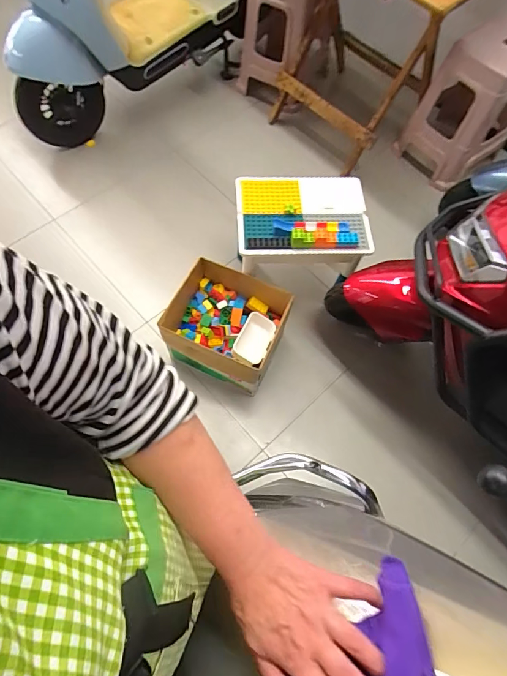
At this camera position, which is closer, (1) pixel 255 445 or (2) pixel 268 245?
(2) pixel 268 245

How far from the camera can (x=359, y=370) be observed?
150.6 centimetres

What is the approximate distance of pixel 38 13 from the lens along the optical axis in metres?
1.30

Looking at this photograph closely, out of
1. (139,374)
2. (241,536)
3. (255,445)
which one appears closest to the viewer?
(139,374)

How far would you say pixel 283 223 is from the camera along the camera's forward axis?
1.19 meters

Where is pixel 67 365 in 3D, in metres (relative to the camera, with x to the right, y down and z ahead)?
(-0.117, 0.017, 0.251)

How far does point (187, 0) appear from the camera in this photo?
1.68 metres

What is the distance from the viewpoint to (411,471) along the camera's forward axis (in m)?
1.32

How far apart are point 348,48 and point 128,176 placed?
4.588ft

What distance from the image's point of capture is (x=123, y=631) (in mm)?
230

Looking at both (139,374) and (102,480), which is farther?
(139,374)

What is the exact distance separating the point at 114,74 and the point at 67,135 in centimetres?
30.7

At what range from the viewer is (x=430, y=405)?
4.520 feet

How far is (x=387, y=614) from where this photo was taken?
1.176 feet

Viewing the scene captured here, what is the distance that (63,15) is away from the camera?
125.1cm

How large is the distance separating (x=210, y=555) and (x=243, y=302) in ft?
3.32

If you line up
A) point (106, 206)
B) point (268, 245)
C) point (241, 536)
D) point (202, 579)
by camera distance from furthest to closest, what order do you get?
point (106, 206), point (268, 245), point (202, 579), point (241, 536)

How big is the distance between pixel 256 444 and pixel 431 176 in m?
1.52

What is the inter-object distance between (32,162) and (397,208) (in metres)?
1.62

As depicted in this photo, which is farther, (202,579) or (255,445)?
(255,445)

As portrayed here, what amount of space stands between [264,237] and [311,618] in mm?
1006

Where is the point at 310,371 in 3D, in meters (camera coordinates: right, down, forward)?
(0.202, 0.118, 1.419)

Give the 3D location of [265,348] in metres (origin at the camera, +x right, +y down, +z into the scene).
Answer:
(0.036, 0.033, 1.223)
